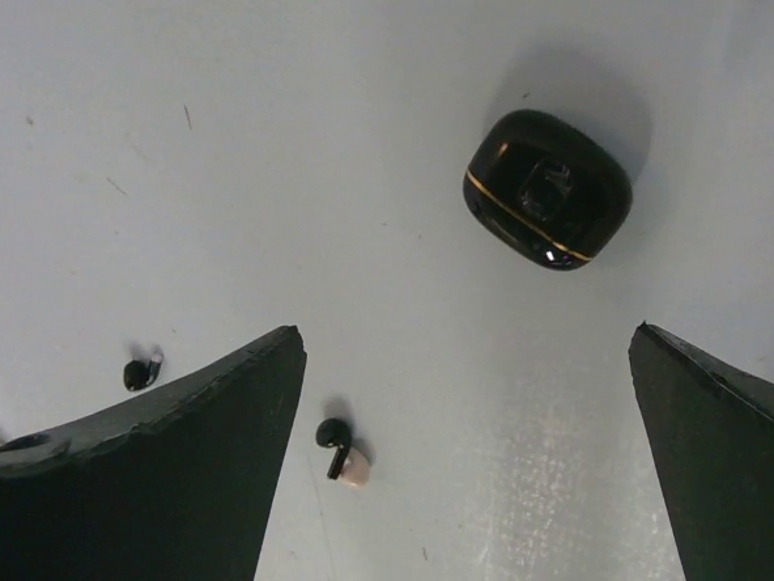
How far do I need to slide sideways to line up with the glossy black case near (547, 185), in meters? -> My estimate is 0.025m to the right.
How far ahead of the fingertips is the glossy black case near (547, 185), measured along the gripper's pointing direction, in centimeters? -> 5.2cm along the approach axis.
